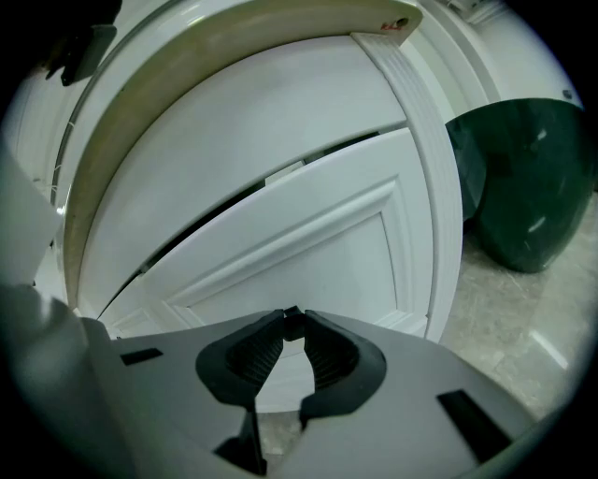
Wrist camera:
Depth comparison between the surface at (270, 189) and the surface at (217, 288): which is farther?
surface at (217, 288)
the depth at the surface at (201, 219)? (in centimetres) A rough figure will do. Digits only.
9
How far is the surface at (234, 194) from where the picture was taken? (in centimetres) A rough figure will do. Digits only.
8
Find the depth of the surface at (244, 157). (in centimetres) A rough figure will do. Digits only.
7
